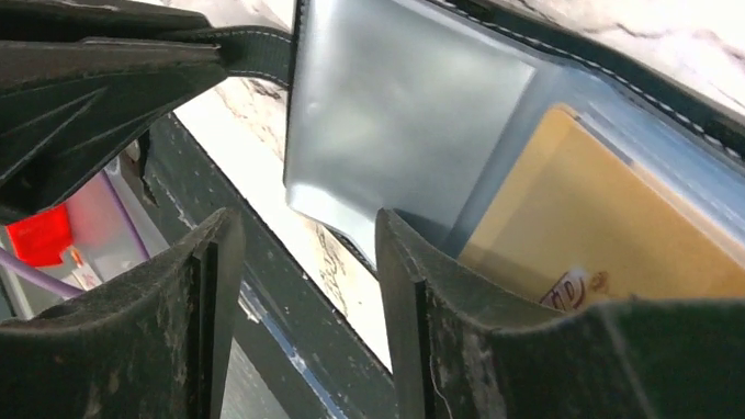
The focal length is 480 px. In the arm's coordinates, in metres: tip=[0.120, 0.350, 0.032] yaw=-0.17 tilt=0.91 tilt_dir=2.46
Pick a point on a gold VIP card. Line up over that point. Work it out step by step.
Gold VIP card: at (588, 237)
Spot straight below the gripper: (339, 203)
Error right in the picture ~ 0.076 m
Error up in the picture ~ 0.030 m (measured parallel to the ground, though from here the point appears below the landing spot)
Picture right, in the arm's axes = (cos(yaw), sin(yaw)) = (cos(-0.17), sin(-0.17)) = (0.986, -0.169)
Picture up, in the arm's axes = (-sin(yaw), cos(yaw)) = (0.169, 0.986)
Move = error right * picture right + error up * picture up = 0.076 * (0.986, -0.169) + 0.030 * (0.169, 0.986) = (0.080, 0.017) m
New position = tip + move = (0.120, 0.350) + (0.080, 0.017) = (0.200, 0.367) m
Distance to move = sqrt(0.080**2 + 0.017**2) = 0.082 m
Already lined up (within 0.02 m)? 0.082 >= 0.02, so no
